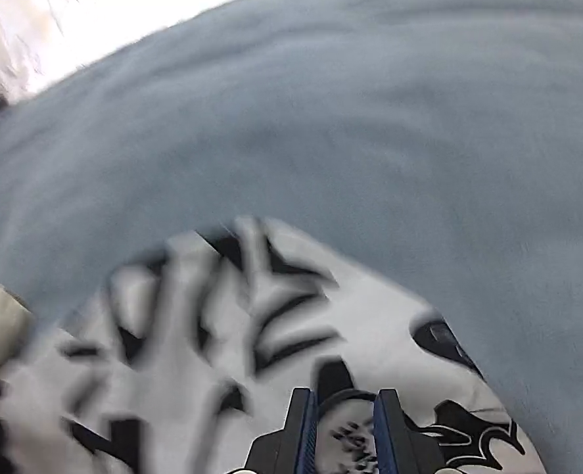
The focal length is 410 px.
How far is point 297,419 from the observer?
0.091 meters

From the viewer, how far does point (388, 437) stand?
0.269ft

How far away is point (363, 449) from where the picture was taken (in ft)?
0.362

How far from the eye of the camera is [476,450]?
9.6 centimetres

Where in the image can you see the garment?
[194, 340]

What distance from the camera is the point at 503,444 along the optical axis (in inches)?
3.73
